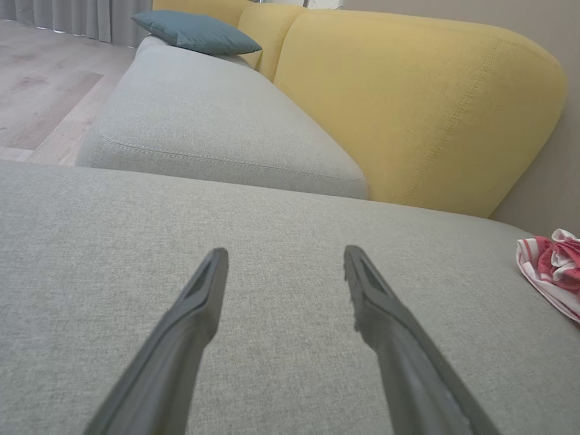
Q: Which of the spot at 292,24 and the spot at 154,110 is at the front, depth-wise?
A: spot at 154,110
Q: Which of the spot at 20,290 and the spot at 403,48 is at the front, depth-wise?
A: spot at 20,290
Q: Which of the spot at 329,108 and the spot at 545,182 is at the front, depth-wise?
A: spot at 545,182
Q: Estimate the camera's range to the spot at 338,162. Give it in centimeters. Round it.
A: 64
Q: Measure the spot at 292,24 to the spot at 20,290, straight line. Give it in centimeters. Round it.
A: 151
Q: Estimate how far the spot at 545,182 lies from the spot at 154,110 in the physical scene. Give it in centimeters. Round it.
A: 84
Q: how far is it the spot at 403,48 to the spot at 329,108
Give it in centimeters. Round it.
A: 29
